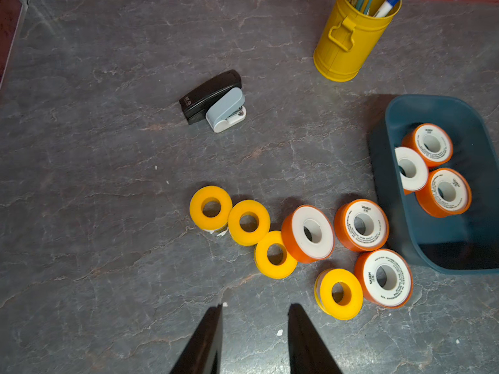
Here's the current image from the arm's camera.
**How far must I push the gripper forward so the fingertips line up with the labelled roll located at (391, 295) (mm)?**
139 mm

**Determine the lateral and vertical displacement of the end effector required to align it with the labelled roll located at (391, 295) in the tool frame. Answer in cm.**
Right 18.3 cm and down 15.8 cm

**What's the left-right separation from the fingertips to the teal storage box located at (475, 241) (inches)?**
Right 13.4 in

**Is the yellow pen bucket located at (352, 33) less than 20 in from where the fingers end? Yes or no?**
Yes

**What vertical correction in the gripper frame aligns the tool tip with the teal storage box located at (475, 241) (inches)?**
Down 5.0 in

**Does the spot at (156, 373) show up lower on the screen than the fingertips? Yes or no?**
Yes

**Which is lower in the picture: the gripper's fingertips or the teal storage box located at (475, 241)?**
The gripper's fingertips

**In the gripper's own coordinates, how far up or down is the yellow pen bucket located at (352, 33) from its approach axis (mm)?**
Up 139 mm

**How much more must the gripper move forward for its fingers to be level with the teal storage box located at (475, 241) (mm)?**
204 mm

